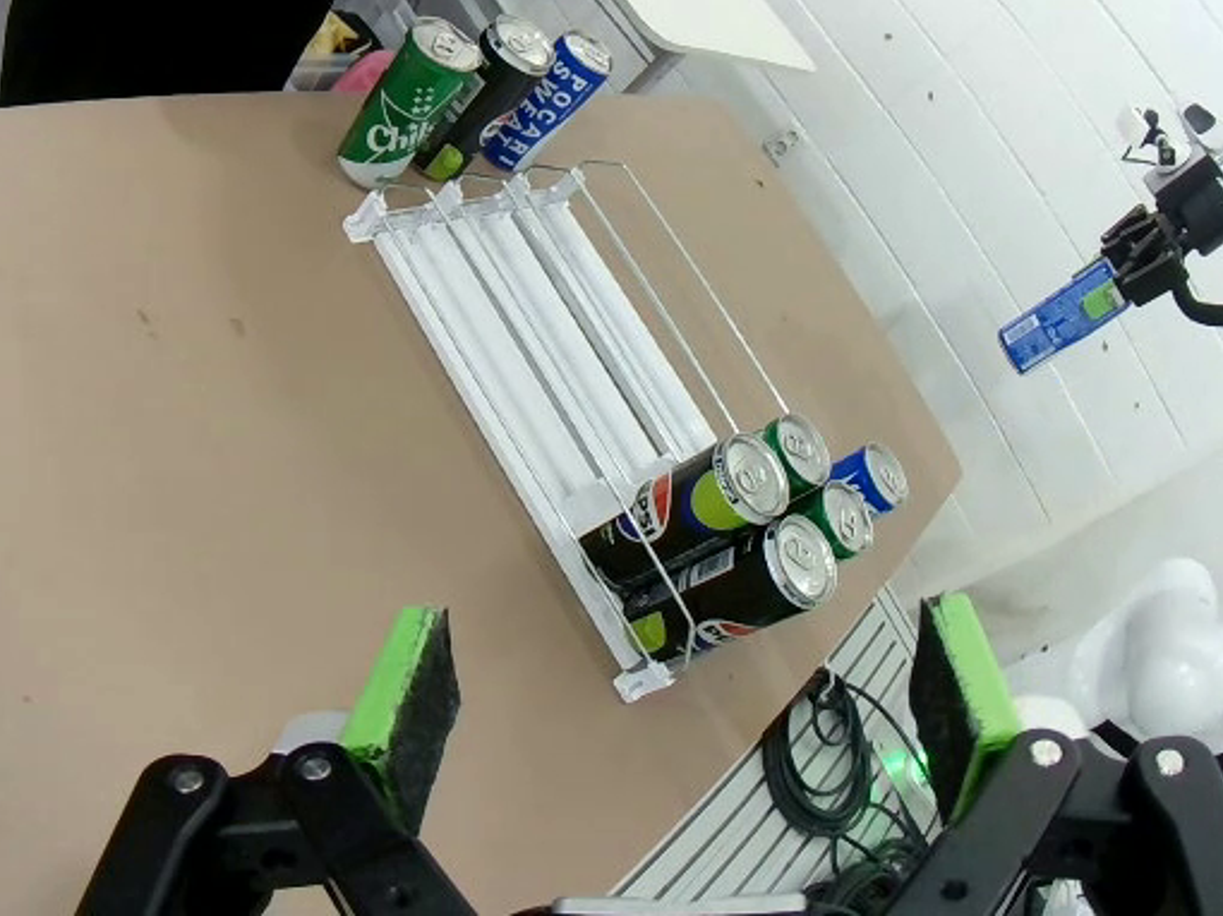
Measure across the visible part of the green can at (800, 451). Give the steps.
Physical size ~ 5.1 cm
Opposite edges: (783, 415), (817, 487)
Size in the image = sqrt((817 - 783)**2 + (487 - 415)**2) = 80 px
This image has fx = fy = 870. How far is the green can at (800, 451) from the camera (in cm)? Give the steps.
Distance = focal length * physical size / size in the image = 870 * 5.1 / 80 = 55.5 cm
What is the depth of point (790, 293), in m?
0.95
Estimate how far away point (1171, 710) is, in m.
0.63
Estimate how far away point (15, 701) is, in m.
0.32
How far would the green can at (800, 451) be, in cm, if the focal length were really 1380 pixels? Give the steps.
Distance = focal length * physical size / size in the image = 1380 * 5.1 / 80 = 88.0 cm
